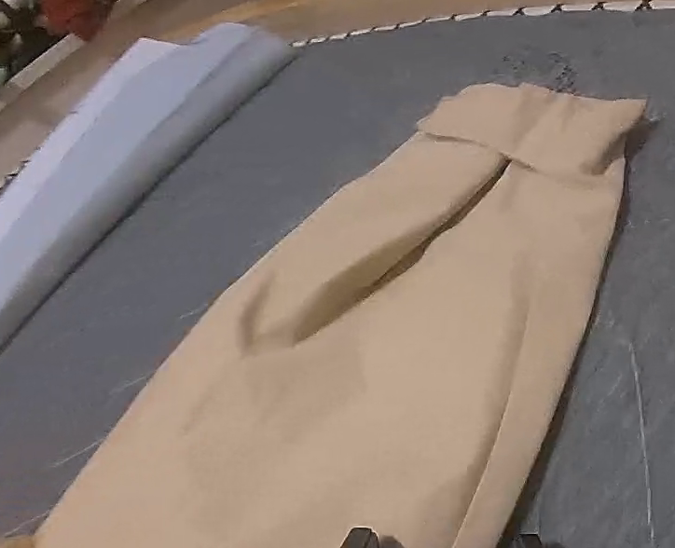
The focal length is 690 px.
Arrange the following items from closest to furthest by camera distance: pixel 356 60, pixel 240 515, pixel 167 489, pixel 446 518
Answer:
pixel 446 518, pixel 240 515, pixel 167 489, pixel 356 60

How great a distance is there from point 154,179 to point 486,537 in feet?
1.494

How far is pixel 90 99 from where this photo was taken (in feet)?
2.215

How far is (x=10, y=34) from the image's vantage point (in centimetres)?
109.8

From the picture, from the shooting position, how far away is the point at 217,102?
56.9cm

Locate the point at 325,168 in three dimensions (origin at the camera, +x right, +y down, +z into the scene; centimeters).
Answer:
(-0.7, -5.7, 37.8)

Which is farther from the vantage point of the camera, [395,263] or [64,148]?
[64,148]

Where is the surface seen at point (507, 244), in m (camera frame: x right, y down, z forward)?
(0.054, -0.010, 0.219)

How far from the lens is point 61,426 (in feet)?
1.056

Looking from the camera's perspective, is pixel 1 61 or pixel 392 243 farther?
pixel 1 61

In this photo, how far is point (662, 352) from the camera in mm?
171

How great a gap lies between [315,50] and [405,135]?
27.5 centimetres

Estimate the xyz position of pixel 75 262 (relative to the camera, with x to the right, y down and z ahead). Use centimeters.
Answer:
(-19.9, -1.4, 50.7)

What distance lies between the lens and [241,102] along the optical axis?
1.907 feet

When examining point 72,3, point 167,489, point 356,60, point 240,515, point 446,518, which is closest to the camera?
point 446,518

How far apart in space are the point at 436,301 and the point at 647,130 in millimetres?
120

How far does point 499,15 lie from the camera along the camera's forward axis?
44.7 centimetres

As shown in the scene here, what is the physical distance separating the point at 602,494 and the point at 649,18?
0.295 metres

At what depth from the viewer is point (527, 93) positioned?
27.7 centimetres

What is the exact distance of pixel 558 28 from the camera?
1.254ft

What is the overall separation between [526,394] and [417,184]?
122 mm

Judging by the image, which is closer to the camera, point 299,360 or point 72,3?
point 299,360

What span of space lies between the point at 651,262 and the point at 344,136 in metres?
0.235
